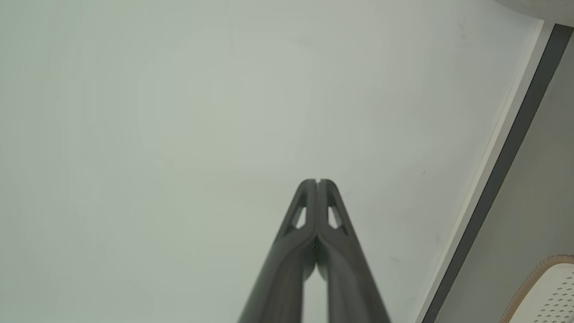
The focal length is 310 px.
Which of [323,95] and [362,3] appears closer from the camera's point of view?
[362,3]

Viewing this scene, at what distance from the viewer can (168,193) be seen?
2.307ft

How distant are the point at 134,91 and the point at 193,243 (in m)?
0.385

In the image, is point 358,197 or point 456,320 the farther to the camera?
point 456,320

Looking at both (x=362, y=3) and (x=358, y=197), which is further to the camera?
(x=358, y=197)

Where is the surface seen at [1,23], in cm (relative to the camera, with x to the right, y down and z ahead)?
(-46.6, -22.6, 52.9)

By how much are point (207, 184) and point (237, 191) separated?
0.217ft

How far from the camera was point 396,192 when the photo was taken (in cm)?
68.1

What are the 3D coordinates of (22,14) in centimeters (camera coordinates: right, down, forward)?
(-42.6, -23.8, 52.4)

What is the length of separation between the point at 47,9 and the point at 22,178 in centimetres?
36.4

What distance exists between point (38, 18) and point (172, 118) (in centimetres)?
25.2

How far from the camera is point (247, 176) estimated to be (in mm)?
672

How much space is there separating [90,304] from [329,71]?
91.9 centimetres

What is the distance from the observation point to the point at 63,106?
1.979 ft

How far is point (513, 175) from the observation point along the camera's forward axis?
621 millimetres

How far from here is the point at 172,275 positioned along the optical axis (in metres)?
0.839

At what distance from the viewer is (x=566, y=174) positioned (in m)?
0.487

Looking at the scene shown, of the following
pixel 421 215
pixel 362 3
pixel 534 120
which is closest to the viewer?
pixel 362 3

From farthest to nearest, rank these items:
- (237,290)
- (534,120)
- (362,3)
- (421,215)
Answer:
(237,290) → (421,215) → (534,120) → (362,3)

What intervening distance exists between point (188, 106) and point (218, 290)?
0.541 metres

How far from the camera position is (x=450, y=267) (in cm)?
79.1

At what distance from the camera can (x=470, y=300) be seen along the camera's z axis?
74.0 centimetres

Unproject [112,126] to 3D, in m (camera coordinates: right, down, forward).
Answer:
(-0.334, -0.067, 0.623)
